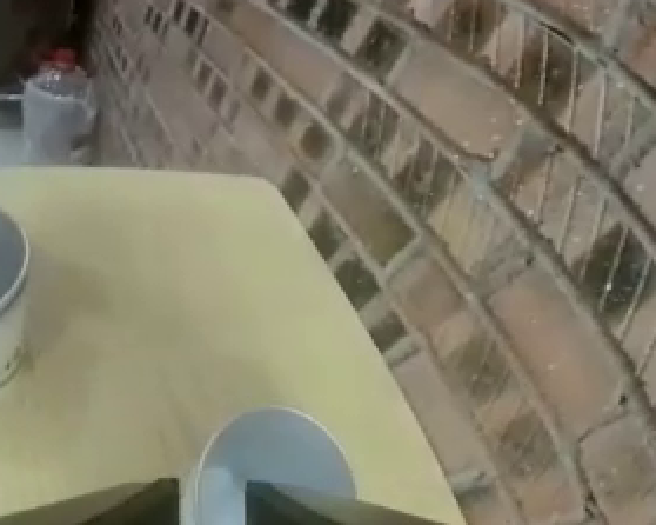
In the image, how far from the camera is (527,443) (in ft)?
0.817

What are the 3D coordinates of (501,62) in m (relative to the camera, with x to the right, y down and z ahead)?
(0.133, -0.144, 0.252)

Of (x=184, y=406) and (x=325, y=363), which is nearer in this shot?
(x=184, y=406)

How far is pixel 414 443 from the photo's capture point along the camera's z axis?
0.296 meters

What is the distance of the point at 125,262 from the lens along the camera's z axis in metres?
0.244

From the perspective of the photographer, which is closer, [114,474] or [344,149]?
[114,474]

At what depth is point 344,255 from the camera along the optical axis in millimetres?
373

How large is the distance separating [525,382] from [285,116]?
1.180 feet

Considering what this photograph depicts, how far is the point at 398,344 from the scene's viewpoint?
33.2cm

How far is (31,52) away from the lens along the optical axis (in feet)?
3.415

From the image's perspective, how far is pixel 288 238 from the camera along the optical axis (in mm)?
381

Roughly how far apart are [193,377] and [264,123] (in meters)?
0.344

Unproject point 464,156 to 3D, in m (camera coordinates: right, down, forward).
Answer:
(0.107, -0.081, 0.282)

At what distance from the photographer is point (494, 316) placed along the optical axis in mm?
271

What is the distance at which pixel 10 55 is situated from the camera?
3.228 feet

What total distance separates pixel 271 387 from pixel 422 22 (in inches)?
12.67

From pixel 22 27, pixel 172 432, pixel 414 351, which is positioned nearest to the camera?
pixel 172 432

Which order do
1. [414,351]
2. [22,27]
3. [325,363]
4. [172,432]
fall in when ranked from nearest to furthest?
[172,432] < [325,363] < [414,351] < [22,27]

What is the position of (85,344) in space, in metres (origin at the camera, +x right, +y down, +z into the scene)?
(-0.151, 0.051, 0.185)

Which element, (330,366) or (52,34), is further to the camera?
(52,34)

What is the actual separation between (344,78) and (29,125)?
1236 millimetres

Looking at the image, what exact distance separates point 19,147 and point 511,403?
5.809 feet

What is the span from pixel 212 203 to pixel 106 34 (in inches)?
45.65
